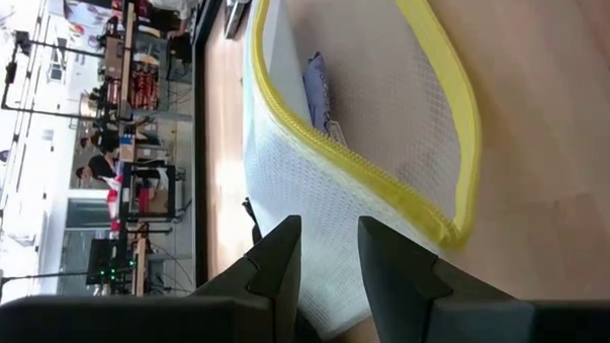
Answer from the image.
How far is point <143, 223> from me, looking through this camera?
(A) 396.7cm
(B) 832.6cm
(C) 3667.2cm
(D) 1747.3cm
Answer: A
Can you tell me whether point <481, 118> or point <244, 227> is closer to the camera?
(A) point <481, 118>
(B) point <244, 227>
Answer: A
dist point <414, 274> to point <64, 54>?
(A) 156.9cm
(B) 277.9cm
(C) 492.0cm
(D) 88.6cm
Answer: C
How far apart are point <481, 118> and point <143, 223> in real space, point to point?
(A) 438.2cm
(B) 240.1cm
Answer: A
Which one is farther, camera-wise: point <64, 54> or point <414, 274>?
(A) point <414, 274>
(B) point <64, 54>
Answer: B
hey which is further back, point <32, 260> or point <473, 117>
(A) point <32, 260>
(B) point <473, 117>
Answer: A
